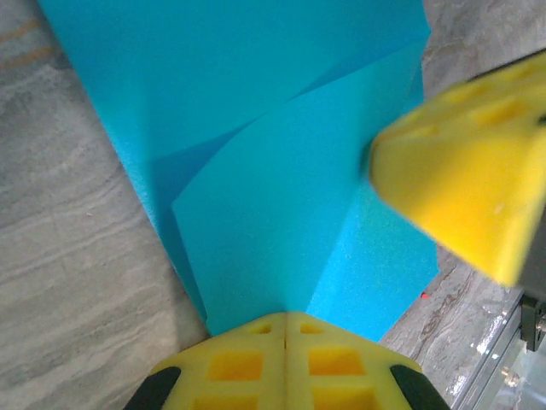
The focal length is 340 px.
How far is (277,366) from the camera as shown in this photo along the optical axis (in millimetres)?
64

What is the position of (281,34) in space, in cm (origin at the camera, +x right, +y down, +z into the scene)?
(0.1, -3.7, 7.2)

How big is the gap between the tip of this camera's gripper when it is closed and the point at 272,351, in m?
0.024

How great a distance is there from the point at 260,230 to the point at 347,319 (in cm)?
5.2

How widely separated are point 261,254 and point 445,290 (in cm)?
11.9

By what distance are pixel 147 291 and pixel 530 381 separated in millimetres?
404

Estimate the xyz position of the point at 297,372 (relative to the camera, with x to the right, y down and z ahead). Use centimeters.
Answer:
(0.4, 3.1, 6.1)

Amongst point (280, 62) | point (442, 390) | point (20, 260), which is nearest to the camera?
point (20, 260)

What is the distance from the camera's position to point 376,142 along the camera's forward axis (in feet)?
0.288

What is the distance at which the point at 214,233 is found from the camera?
0.072 m

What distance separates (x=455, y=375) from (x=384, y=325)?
10.9 centimetres

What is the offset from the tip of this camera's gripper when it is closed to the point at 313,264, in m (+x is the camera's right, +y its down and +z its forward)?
(0.009, -0.019, 0.001)

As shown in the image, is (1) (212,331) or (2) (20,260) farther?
(1) (212,331)

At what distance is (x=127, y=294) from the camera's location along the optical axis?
0.213ft

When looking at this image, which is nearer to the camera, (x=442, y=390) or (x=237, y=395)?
(x=237, y=395)

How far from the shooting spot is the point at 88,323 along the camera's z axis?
0.062 meters

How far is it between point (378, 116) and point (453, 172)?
3.3cm

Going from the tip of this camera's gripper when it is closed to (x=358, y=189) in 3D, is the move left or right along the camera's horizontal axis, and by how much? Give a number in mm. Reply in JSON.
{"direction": "right", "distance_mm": 23}

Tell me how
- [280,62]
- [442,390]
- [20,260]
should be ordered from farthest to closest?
[442,390]
[280,62]
[20,260]

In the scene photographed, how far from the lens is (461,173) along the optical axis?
0.227ft

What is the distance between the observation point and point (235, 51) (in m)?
0.067

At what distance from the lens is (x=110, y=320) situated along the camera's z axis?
6.4cm

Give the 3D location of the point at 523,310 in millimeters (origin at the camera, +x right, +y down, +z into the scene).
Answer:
(195, 83, 262)

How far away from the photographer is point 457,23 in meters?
0.117

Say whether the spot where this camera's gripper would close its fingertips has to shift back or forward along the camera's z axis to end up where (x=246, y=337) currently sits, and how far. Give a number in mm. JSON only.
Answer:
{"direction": "back", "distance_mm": 18}

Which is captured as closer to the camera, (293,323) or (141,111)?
(141,111)
